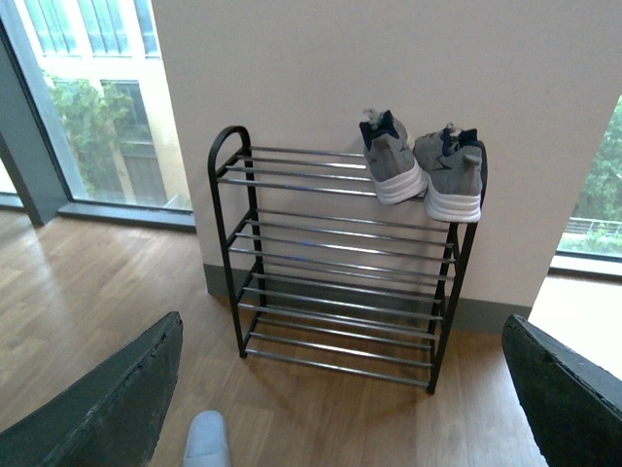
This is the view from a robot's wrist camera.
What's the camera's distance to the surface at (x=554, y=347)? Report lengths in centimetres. 8.3
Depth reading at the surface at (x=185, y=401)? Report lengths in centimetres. 87.0
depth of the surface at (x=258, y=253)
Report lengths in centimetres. 97.0
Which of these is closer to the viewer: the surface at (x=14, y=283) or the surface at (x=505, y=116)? surface at (x=505, y=116)
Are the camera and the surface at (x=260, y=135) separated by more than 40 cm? yes
